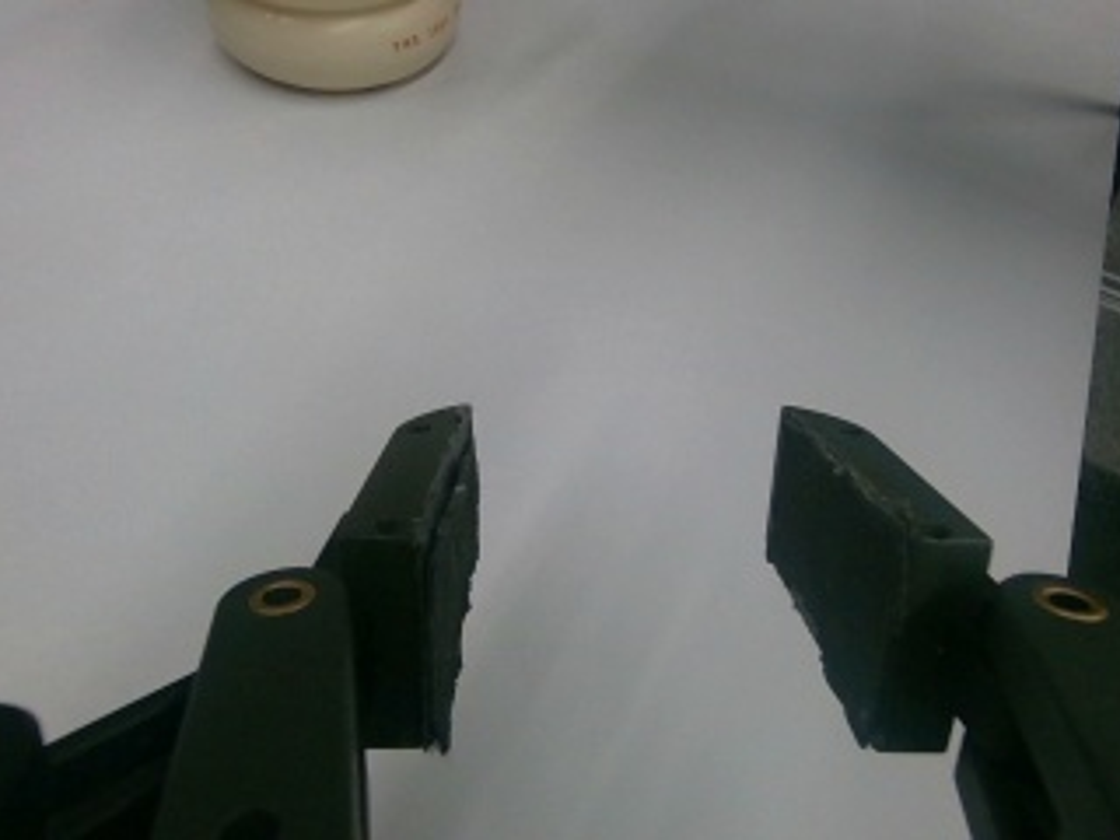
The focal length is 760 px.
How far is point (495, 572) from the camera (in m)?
0.199
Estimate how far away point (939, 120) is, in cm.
33.3
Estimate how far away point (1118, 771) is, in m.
0.050
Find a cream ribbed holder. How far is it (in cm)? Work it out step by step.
Position in the image: (327, 43)
Endpoints: (222, 45), (449, 45)
Apparent span = 449 - 222 = 227 px
True span ≈ 8.8 cm
Depth = focal length * true span / apparent span = 760 * 8.8 / 227 = 29.5 cm
